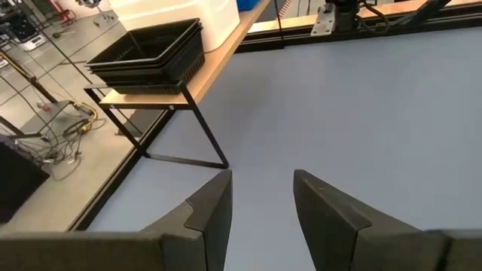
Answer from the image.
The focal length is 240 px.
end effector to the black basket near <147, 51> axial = 353 mm
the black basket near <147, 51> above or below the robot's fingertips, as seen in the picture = above
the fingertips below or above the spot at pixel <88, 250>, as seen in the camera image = above
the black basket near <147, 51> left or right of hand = left
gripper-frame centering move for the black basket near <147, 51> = left by 178 mm and up by 53 mm
